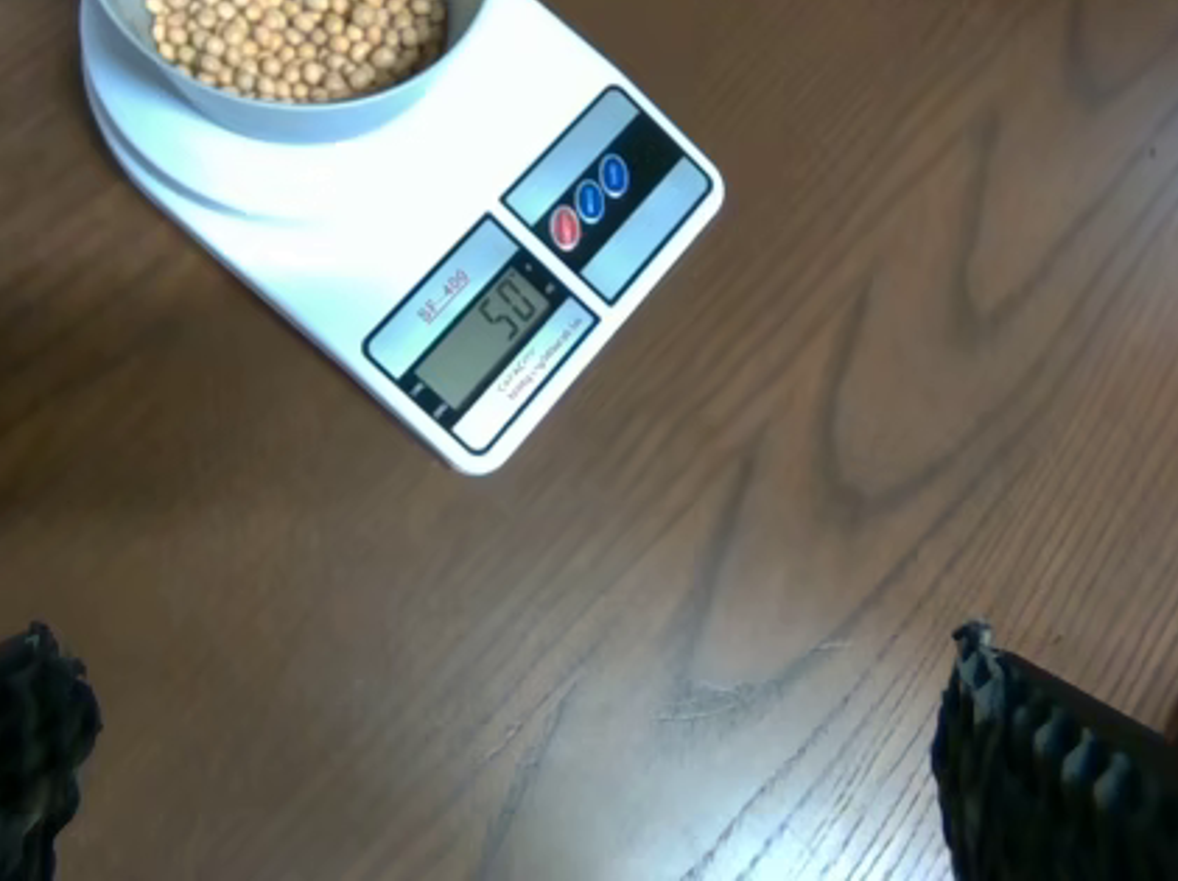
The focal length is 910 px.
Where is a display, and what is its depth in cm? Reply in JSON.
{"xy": [499, 320], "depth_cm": 31.4}
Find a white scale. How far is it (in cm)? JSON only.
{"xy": [454, 241], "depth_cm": 31.3}
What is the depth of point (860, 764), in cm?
31.9
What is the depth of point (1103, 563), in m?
0.354
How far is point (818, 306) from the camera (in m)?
0.358
